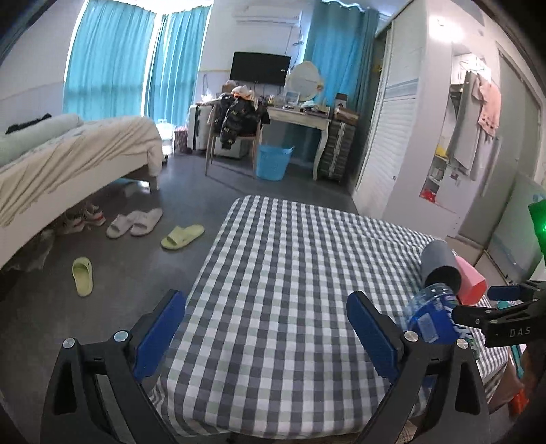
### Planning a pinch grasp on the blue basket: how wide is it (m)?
0.30 m

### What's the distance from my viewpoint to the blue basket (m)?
1.91 m

